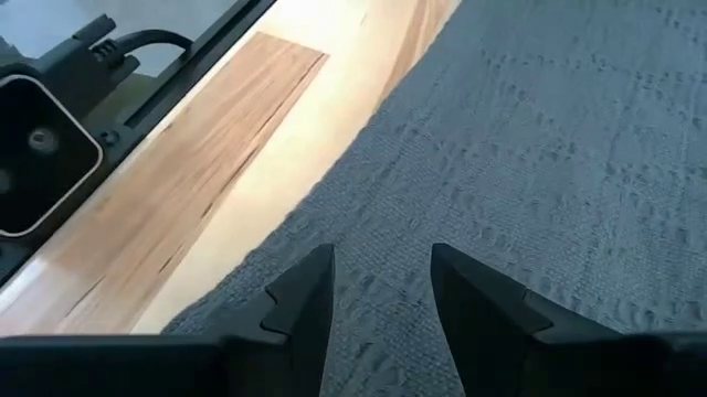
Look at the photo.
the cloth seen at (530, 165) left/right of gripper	Right
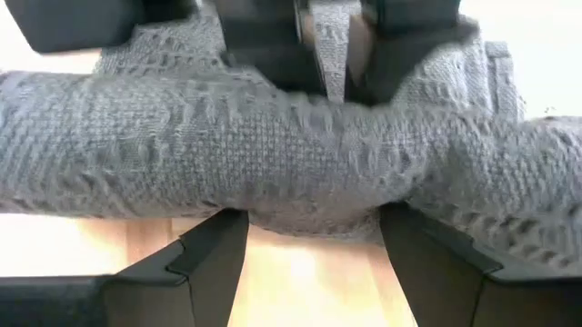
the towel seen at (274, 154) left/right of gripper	Left
